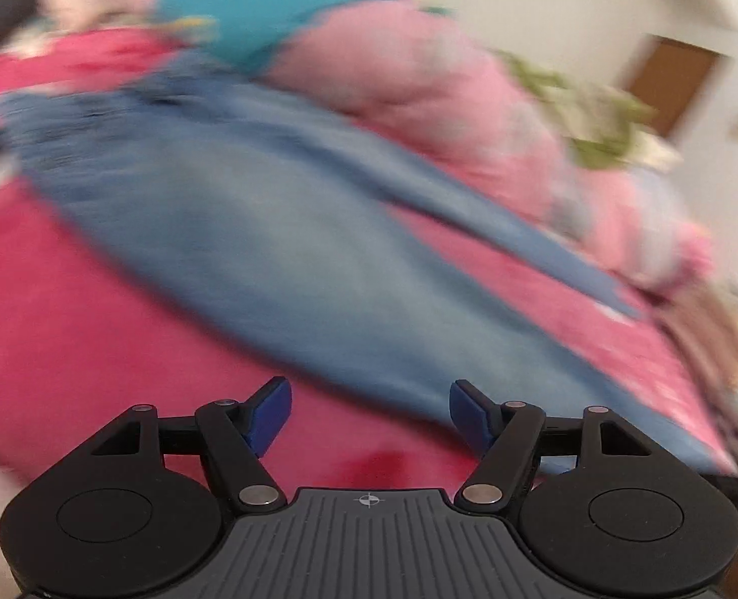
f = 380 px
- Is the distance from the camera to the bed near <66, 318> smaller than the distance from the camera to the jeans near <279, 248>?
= yes
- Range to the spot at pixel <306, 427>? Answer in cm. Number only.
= 15.3
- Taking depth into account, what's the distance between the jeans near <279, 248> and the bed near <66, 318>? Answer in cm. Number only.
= 12.2
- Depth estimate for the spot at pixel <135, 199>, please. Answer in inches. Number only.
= 6.9
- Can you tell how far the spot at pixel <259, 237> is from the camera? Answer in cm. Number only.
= 20.6
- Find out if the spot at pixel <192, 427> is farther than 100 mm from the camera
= no
